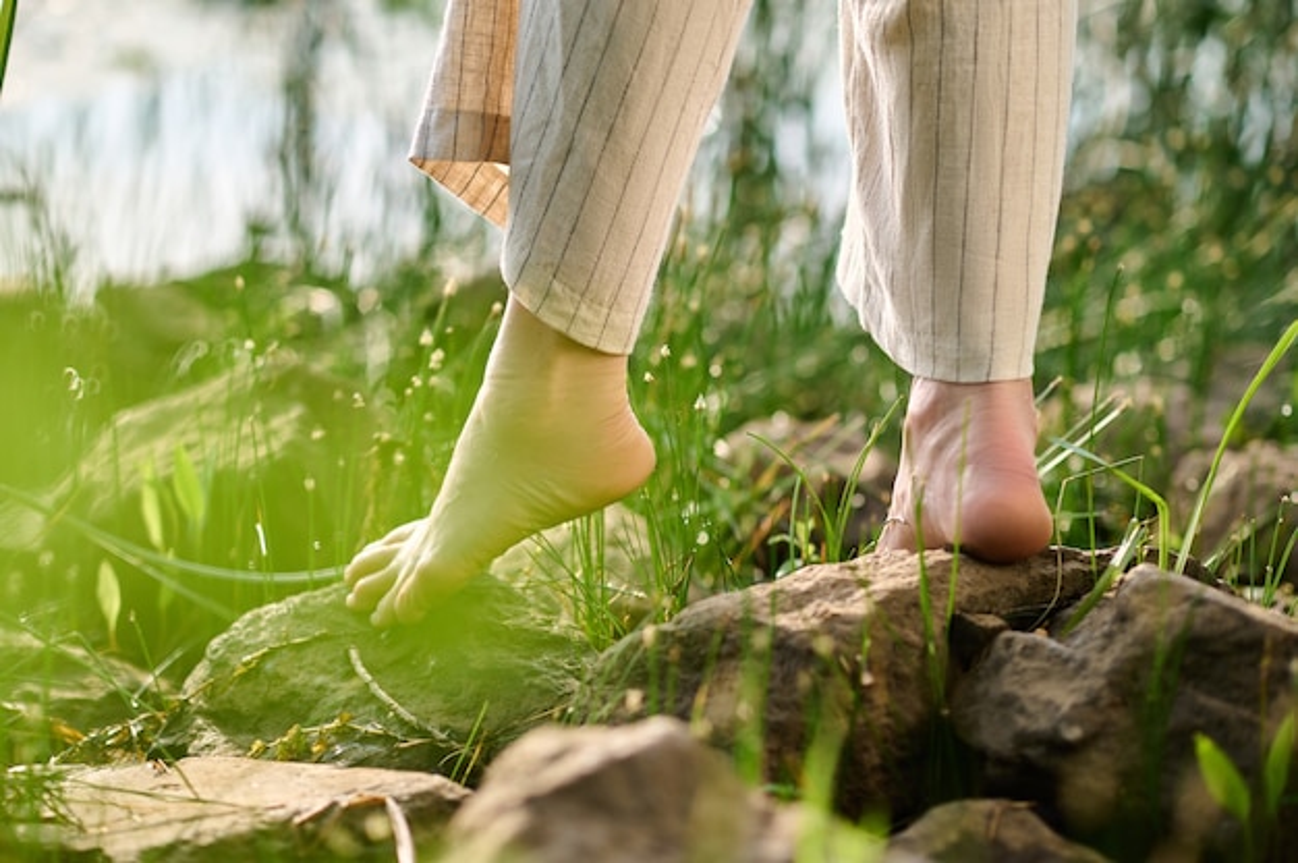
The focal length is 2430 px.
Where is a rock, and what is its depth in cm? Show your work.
Location: (826, 664)
Endpoints: (577, 718), (1091, 586)
Span in pixels = √((1091 − 577)² + (718 − 586)²) = 531 px
True span ≈ 35.4 cm
Depth = focal length × true span / span in pixels = 2430 × 35.4 / 531 = 162.0 cm
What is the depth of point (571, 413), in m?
1.897
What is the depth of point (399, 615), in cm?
198.4
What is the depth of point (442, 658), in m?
1.947
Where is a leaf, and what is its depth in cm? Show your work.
Location: (1278, 764)
Endpoints: (1270, 816), (1290, 714)
Span in pixels = √((1290 − 1270)² + (816 − 714)²) = 104 px
True span ≈ 6.1 cm
Depth = focal length × true span / span in pixels = 2430 × 6.1 / 104 = 142.5 cm
